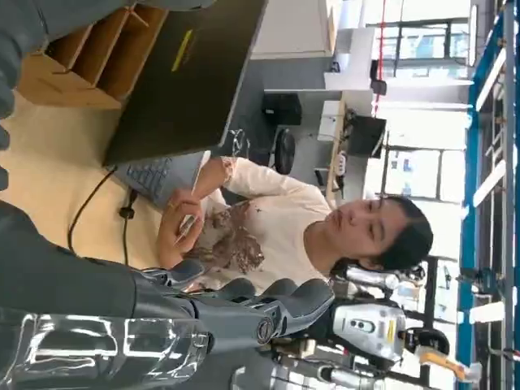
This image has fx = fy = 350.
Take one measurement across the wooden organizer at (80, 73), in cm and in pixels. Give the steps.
Physical size ≈ 15.8 cm
Edges: (31, 101), (154, 41)
Size in pixels = √((154 - 31)² + (101 - 41)²) = 137 px
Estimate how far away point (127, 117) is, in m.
0.54
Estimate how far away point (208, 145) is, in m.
0.37
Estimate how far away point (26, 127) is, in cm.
40.7
